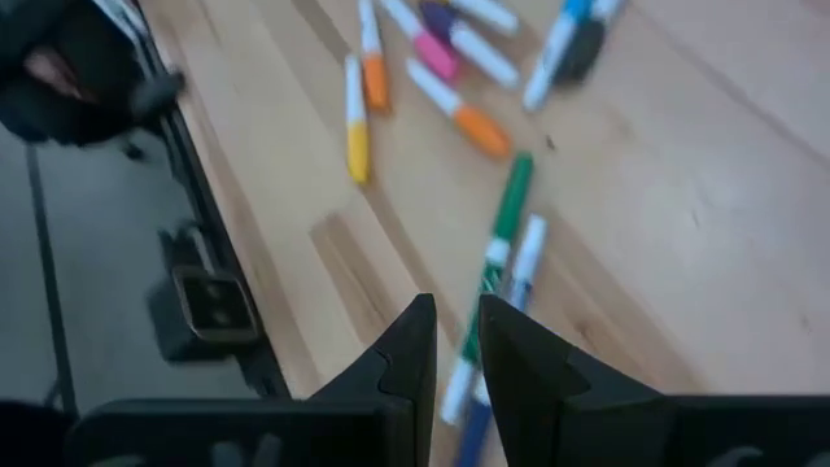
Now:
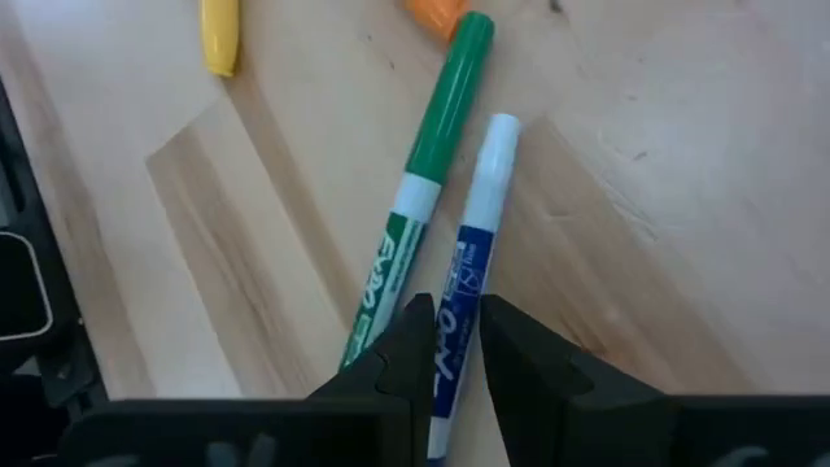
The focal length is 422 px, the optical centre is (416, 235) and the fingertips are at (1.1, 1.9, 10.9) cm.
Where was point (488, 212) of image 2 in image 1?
[527, 269]
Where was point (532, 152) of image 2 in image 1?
[553, 234]
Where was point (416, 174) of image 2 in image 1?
[500, 236]
